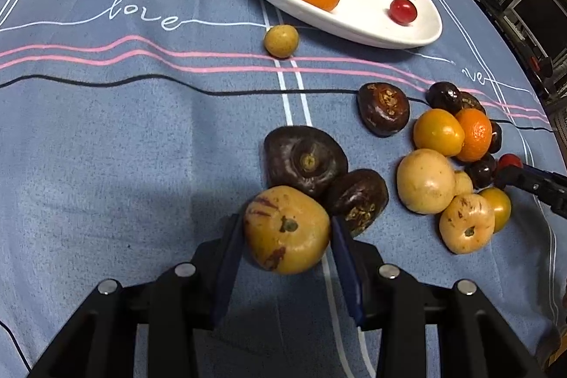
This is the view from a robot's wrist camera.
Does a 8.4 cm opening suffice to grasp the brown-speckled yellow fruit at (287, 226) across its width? Yep
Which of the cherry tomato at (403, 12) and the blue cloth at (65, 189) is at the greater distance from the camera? The cherry tomato
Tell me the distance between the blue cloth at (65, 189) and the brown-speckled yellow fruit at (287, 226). 12.4 cm
